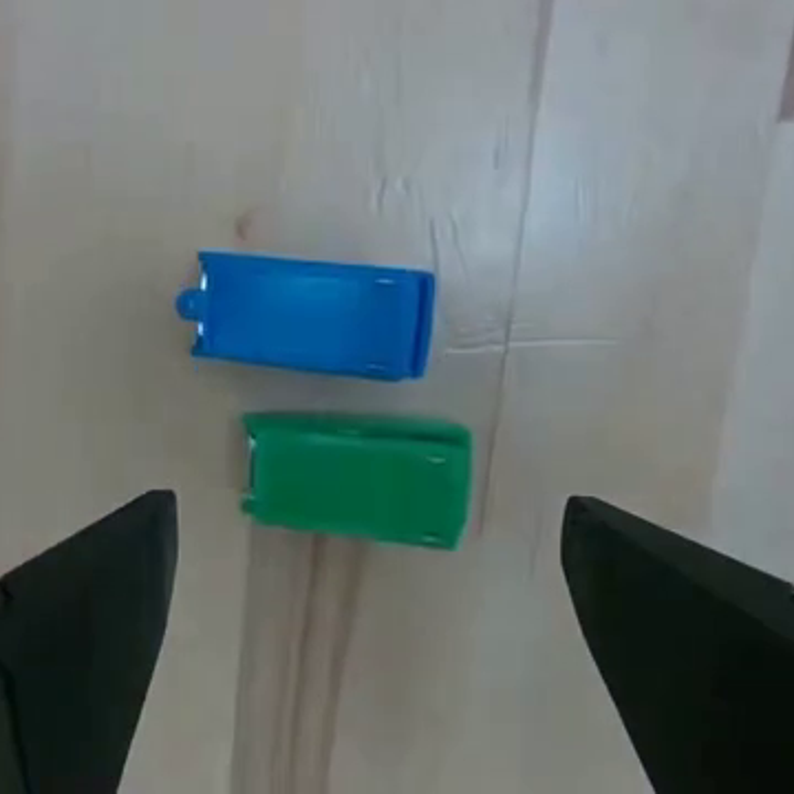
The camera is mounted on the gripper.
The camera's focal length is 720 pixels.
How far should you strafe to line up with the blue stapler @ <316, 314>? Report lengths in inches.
0.4 inches left
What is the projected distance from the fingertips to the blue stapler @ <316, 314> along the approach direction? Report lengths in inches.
Roughly 0.5 inches
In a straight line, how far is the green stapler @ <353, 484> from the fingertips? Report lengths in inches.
Roughly 0.3 inches
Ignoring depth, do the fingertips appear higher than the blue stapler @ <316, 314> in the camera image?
No
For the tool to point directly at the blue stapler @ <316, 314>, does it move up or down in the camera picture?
Up
